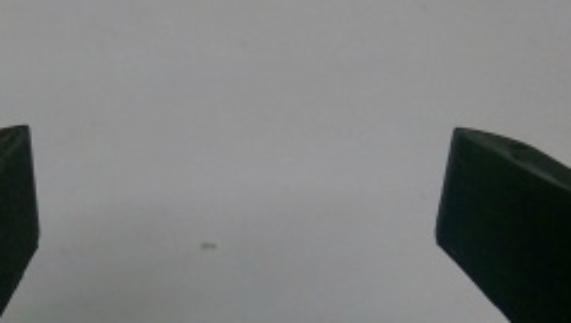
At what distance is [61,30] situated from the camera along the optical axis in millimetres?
218

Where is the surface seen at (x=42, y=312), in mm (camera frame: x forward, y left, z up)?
(146, 72, -45)

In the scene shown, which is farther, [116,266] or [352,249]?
[352,249]

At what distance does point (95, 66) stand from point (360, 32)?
0.14m

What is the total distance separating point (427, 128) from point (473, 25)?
10.1 centimetres

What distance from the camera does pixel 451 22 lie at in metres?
0.31

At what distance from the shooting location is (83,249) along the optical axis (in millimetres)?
162

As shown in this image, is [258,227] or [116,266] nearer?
[116,266]

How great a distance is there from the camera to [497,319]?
19.6 centimetres

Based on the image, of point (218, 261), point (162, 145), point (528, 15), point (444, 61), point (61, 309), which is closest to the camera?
point (61, 309)

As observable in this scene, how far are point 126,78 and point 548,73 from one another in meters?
0.23

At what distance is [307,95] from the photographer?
0.24 metres

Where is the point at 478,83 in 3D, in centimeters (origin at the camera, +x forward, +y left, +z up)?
(28.0, -9.5, 4.0)

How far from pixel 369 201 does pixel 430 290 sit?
1.53 inches

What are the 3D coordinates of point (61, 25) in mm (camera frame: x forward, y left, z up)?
(220, 100, 61)

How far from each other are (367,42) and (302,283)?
0.14m

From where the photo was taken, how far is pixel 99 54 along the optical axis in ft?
0.71

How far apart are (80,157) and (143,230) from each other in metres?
0.04

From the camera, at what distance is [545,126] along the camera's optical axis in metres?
0.27

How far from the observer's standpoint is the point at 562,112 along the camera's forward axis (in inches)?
11.24

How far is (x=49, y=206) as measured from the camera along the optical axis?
167 millimetres

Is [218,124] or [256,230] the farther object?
[218,124]

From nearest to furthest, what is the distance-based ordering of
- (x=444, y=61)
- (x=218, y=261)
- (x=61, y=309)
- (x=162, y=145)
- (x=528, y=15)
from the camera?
(x=61, y=309) < (x=218, y=261) < (x=162, y=145) < (x=444, y=61) < (x=528, y=15)
